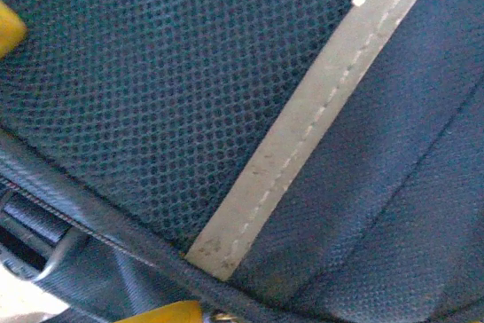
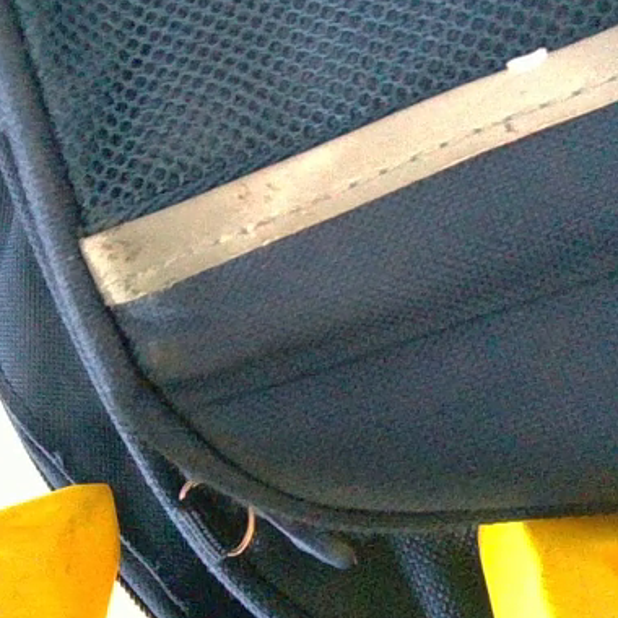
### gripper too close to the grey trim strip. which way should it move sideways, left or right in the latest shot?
Right.

